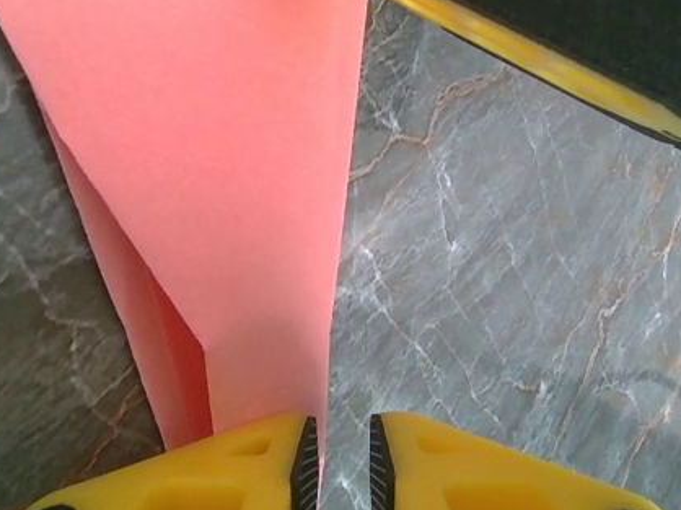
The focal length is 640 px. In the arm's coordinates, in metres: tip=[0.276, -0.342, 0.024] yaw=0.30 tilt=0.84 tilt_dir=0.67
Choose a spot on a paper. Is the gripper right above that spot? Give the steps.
Paper: pixel (184, 43)
Where the gripper would land: (294, 416)
Gap right in the image: about -0.015 m
Gap up in the image: about 0.057 m
Image right, in the arm's axes = (cos(yaw), sin(yaw)) = (cos(0.30), sin(0.30)) = (0.955, 0.296)
Image up, in the arm's axes = (-sin(yaw), cos(yaw)) = (-0.296, 0.955)
Move = gap right * image right + gap up * image up = -0.015 * (0.955, 0.296) + 0.057 * (-0.296, 0.955) = (-0.031, 0.050) m
Goal = tip + move = (0.276, -0.342) + (-0.031, 0.050) = (0.245, -0.292) m
Length of the move = sqrt((-0.031)^2 + 0.050^2) = 0.059 m
Lined up (within 0.02 m)? 0.059 >= 0.02, so no
